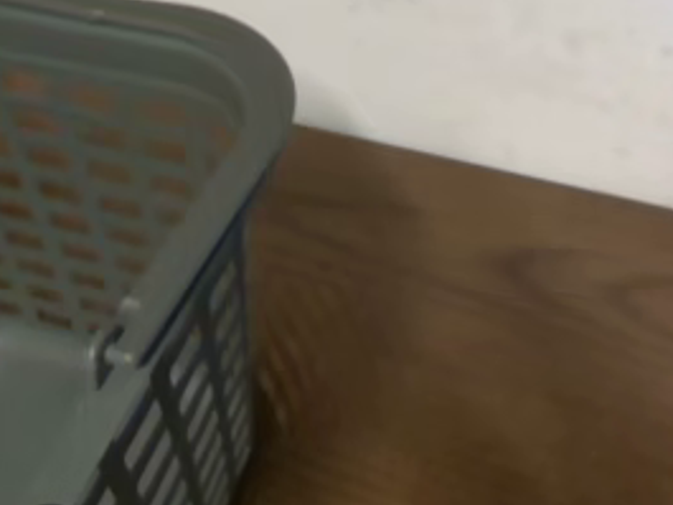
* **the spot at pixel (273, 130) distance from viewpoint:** 318 mm
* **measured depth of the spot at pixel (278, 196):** 681 mm
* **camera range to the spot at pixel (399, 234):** 647 mm
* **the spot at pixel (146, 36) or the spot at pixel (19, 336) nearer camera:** the spot at pixel (146, 36)
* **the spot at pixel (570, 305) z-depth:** 593 mm
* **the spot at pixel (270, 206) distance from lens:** 674 mm
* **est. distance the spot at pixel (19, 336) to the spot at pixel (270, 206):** 206 mm
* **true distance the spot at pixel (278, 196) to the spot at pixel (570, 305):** 249 mm
